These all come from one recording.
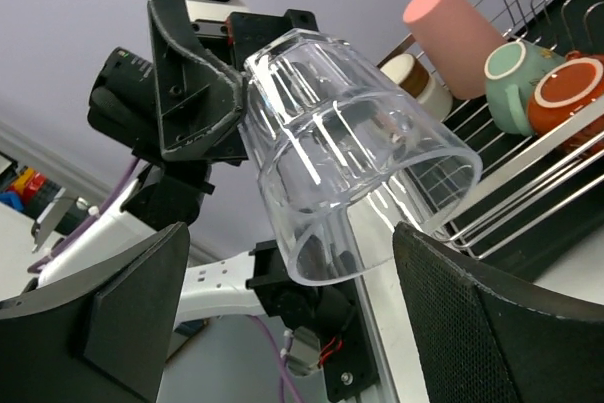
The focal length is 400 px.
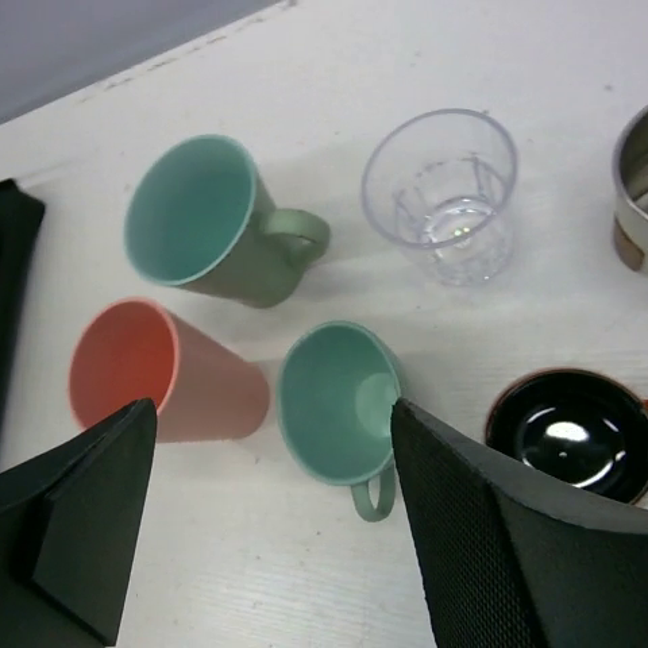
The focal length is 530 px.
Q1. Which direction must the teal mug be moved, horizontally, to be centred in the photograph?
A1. right

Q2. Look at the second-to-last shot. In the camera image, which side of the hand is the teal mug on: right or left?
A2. right

